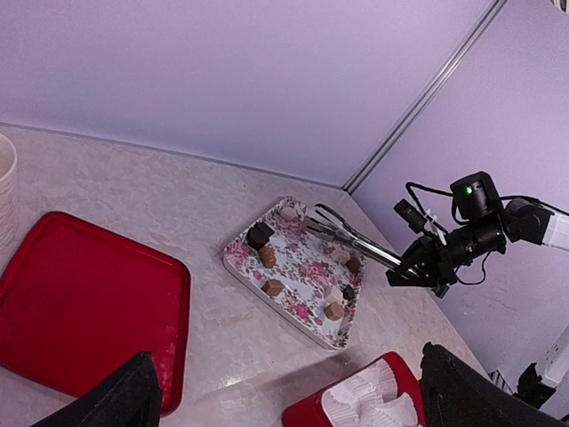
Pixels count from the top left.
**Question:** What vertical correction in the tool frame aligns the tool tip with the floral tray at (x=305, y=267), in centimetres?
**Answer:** 21 cm down

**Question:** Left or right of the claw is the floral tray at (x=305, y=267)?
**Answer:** Right

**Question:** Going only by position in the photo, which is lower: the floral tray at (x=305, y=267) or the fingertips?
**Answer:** The fingertips

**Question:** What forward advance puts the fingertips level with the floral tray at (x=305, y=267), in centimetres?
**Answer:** 36 cm

